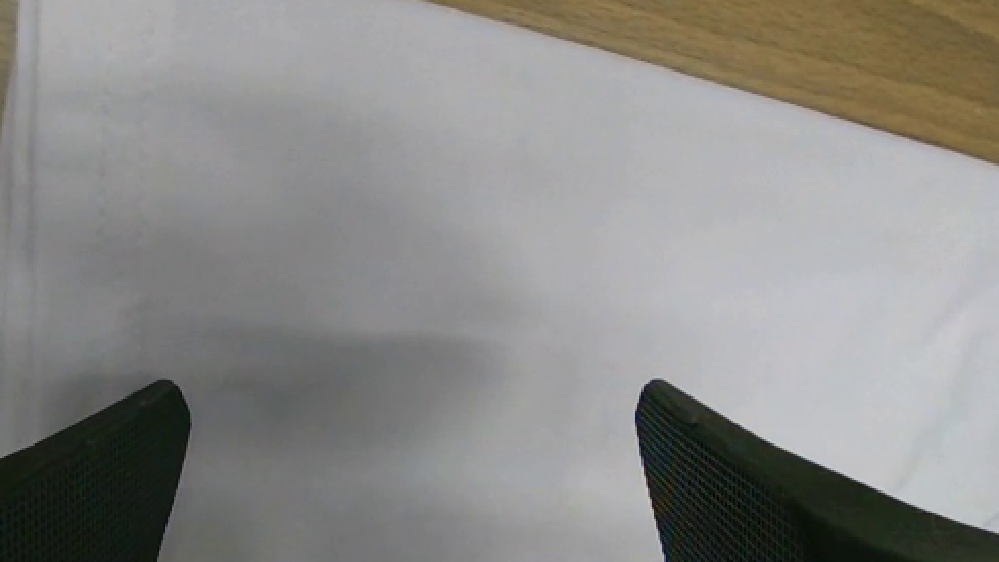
Operator: how far ahead of the gripper tips is the white cloth at (409, 236) along its axis
Answer in a sentence.
Robot: The white cloth at (409, 236) lies ahead of the gripper tips, along the gripper axis, by 36 mm.
